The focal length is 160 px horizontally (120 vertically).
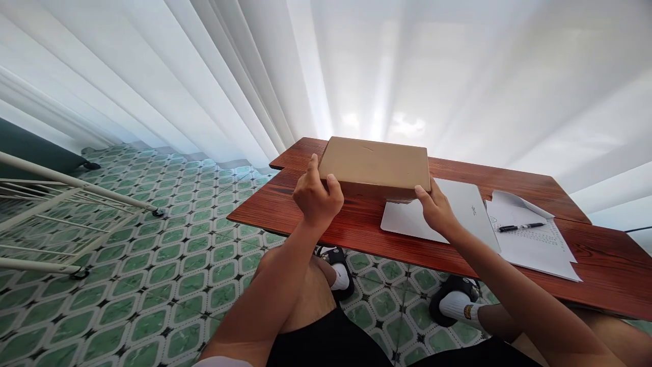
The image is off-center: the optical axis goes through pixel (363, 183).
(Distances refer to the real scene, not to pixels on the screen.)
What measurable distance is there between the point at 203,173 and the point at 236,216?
115.2 cm

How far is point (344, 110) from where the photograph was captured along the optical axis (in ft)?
1.89

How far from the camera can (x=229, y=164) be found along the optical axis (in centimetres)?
102.6

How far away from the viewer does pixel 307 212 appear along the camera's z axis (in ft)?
0.90

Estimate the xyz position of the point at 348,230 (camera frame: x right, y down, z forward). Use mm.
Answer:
(-34, 145, 375)

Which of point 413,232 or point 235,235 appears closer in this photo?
point 413,232

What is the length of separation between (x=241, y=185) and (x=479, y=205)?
1.31 metres

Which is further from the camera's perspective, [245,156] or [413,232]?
[245,156]

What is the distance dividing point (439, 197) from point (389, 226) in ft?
0.49

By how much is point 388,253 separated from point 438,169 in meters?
0.42

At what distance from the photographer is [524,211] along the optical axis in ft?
1.51

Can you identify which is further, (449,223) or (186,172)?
(186,172)

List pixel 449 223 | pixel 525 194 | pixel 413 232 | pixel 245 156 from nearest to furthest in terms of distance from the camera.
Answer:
pixel 449 223, pixel 413 232, pixel 525 194, pixel 245 156

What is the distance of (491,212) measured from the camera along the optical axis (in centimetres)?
45.1

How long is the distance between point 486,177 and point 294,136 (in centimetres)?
77.1

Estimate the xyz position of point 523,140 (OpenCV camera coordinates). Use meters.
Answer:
(0.557, -0.201, 0.562)

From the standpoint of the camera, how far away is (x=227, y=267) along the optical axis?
72.2 centimetres

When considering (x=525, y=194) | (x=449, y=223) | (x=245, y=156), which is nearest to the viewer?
(x=449, y=223)

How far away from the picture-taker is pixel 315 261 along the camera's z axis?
1.283ft

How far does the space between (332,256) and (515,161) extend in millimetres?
903

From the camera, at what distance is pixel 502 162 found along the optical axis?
0.63m

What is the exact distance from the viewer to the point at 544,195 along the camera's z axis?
1.719 feet

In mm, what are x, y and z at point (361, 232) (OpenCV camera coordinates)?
(-5, 149, 371)
